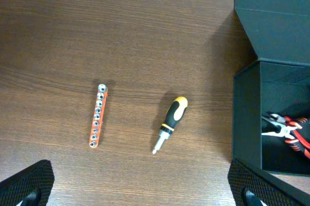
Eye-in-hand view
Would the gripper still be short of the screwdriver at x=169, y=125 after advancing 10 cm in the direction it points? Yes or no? Yes.
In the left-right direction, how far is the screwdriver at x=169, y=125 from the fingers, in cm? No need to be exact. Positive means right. +5
